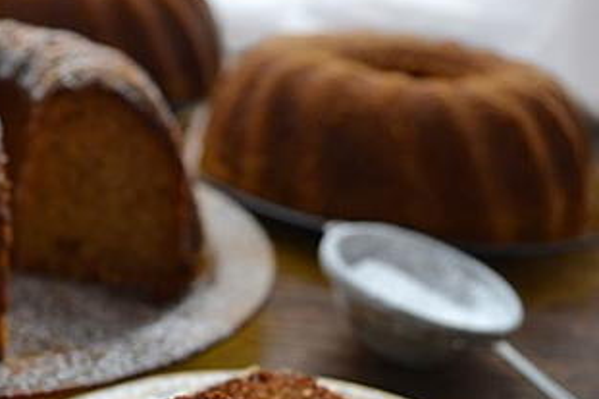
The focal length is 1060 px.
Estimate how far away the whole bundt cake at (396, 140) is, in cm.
54.0
